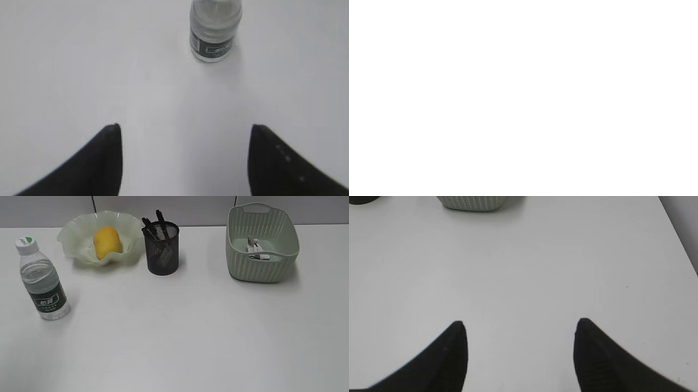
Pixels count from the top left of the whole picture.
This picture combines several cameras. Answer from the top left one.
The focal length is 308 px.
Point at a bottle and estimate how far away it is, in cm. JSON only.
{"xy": [215, 21], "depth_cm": 32.7}
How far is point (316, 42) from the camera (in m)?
0.44
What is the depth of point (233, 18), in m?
0.33
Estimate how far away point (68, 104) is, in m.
0.43
